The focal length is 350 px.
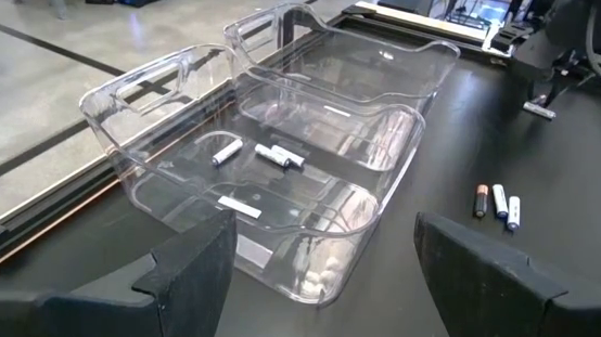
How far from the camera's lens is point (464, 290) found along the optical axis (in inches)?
3.17

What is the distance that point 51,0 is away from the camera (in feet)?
9.449

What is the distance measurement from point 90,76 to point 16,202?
1.098m

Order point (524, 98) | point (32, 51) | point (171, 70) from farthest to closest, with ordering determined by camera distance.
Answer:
point (32, 51), point (524, 98), point (171, 70)

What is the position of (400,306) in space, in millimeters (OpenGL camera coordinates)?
(79, -109, -278)

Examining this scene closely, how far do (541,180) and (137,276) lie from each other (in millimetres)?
468

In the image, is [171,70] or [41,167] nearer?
[171,70]

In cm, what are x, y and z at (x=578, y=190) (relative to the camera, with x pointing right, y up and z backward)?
(31.9, -2.5, -40.3)

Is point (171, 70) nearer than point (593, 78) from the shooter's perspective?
Yes

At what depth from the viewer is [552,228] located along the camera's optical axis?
1.166ft

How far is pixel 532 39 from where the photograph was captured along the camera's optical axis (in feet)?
1.497

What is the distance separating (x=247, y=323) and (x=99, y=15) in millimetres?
3518

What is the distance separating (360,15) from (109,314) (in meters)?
0.858

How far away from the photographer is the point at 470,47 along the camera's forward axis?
2.238 ft

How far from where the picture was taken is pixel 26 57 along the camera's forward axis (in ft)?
7.638

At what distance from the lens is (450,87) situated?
1.888 feet

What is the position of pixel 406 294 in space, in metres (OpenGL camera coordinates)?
(0.086, -0.102, -0.286)

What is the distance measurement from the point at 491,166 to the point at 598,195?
11.5cm

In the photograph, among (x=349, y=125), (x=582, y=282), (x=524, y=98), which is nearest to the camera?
(x=582, y=282)

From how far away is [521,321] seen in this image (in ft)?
0.209

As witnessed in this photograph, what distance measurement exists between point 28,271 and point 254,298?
0.607ft

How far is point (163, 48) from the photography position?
2.572 metres

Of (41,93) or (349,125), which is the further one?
(41,93)
